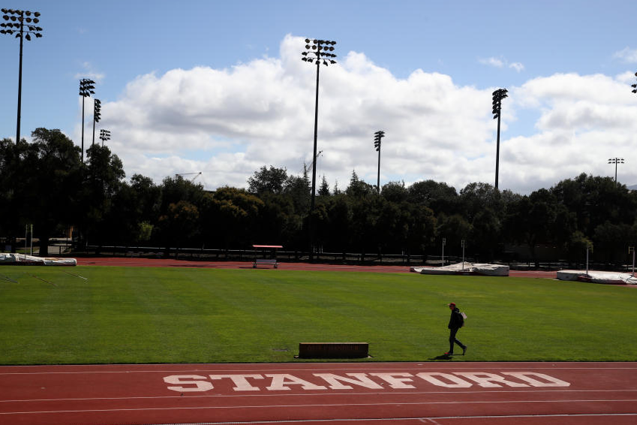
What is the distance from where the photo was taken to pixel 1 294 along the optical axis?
3094 centimetres

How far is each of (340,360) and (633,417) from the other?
9.08 metres

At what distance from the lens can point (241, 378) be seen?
1718 centimetres

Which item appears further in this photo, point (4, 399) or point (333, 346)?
point (333, 346)

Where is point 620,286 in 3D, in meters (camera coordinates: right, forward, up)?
(28.17, 53.39, -6.91)

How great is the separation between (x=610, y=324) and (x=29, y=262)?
43.6 m

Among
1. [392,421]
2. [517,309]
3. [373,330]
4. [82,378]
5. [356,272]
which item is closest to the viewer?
[392,421]

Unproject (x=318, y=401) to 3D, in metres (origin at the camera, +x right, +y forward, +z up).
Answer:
(0.00, 15.10, -4.97)

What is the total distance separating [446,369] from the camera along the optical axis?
1923cm

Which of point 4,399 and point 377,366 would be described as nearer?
point 4,399

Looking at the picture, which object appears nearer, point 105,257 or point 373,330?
point 373,330

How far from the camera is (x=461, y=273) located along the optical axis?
198 ft

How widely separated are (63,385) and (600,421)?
1415cm

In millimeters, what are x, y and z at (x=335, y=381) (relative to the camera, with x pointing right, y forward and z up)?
(497, 17231, -5066)

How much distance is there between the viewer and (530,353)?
21.9 metres

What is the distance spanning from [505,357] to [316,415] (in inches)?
395

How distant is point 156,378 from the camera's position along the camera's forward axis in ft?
55.6

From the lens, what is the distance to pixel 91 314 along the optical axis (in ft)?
87.3

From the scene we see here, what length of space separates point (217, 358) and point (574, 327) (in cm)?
1843

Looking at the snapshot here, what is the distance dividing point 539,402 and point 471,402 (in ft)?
6.23

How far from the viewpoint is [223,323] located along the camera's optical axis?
2588cm

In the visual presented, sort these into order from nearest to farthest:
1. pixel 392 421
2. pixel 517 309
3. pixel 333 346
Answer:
pixel 392 421 < pixel 333 346 < pixel 517 309

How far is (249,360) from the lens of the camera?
19366mm
